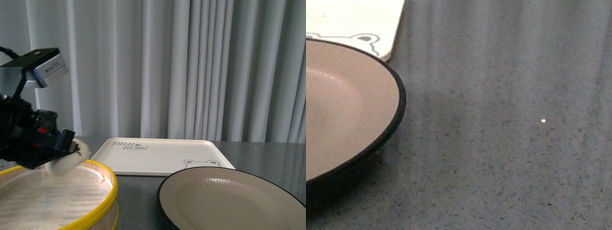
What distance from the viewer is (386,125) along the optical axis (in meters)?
0.261

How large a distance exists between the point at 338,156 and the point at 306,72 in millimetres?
140

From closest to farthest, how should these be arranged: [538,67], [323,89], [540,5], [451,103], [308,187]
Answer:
[308,187] → [323,89] → [451,103] → [538,67] → [540,5]

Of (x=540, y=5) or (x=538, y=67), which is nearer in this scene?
(x=538, y=67)

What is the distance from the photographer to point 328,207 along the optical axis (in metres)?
0.270

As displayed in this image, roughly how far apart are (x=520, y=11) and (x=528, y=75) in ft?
0.751

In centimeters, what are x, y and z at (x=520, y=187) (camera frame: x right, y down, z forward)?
(4.0, 4.7, 29.7)

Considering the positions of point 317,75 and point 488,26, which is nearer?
point 317,75

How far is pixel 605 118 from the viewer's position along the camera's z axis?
385 mm

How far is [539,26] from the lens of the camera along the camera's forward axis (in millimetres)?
599

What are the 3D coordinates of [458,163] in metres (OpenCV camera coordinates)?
(-0.001, 0.034, 0.319)

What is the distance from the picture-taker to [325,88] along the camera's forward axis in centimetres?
34.2

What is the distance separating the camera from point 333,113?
31.8cm

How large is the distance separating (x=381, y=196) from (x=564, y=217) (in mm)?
113

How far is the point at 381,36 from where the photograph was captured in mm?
526

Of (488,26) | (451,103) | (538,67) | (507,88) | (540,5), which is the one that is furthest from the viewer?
(540,5)

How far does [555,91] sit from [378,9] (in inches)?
11.76

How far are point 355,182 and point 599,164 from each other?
0.559ft

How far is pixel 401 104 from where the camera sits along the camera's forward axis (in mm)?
286

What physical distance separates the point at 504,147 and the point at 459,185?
0.059 meters

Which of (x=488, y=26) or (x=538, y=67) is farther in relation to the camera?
(x=488, y=26)

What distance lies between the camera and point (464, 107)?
39.2 centimetres

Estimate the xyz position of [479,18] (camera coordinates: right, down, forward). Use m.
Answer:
(0.027, -0.130, 0.617)
